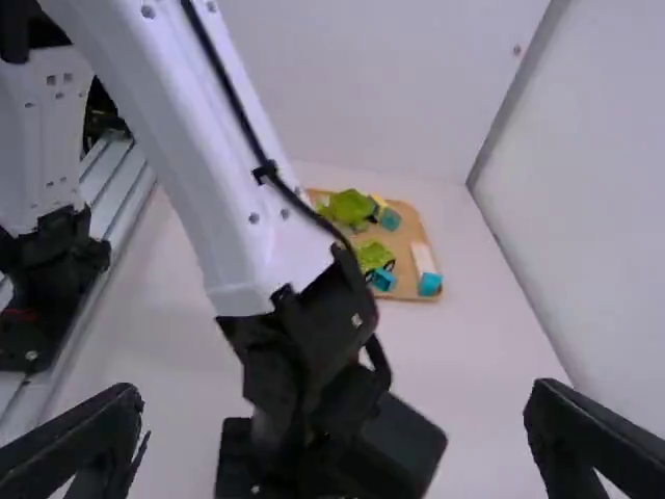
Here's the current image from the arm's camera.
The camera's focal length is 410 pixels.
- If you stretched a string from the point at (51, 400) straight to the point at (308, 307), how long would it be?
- 15.0in
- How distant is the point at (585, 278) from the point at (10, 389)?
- 29.5in
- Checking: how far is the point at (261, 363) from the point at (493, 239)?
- 28.6in
